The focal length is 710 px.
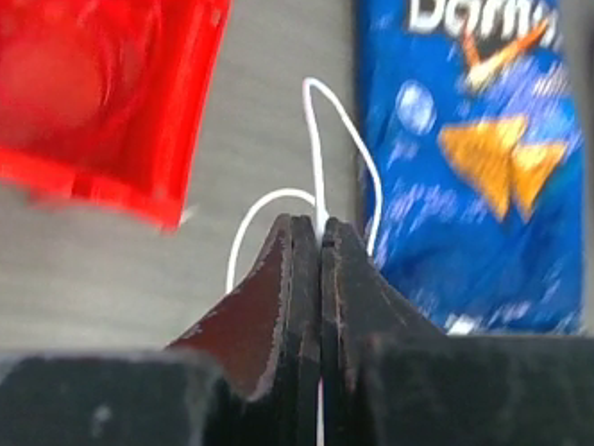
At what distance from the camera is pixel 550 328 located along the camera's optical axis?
0.446 m

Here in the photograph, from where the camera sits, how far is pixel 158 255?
350mm

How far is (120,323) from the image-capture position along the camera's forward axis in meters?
0.340

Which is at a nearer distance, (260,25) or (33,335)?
(33,335)

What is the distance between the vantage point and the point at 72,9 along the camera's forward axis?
1.088ft

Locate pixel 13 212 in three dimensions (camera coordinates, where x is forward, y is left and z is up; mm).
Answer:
(319, 126, 5)

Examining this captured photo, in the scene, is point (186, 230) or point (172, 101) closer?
point (172, 101)

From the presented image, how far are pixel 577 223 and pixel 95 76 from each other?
310mm

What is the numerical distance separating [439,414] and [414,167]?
0.374 meters

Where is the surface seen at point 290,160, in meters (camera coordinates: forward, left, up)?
(0.389, 0.003, 0.035)

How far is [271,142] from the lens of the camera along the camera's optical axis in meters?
0.383

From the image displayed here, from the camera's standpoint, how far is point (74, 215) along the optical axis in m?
0.331

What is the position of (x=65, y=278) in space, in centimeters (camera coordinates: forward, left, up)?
(32.9, 10.5, -2.5)

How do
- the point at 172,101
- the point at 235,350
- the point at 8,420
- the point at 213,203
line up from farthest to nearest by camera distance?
the point at 213,203, the point at 172,101, the point at 235,350, the point at 8,420

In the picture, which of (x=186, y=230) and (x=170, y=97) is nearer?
(x=170, y=97)

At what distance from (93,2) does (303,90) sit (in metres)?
0.122

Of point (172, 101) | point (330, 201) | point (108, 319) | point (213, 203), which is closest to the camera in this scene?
point (172, 101)

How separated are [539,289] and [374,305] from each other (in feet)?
1.229

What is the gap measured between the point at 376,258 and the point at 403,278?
0.018 meters

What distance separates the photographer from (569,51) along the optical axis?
51.1cm

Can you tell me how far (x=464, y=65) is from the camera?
16.86 inches

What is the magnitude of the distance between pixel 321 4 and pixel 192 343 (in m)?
0.348

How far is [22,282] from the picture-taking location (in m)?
0.320
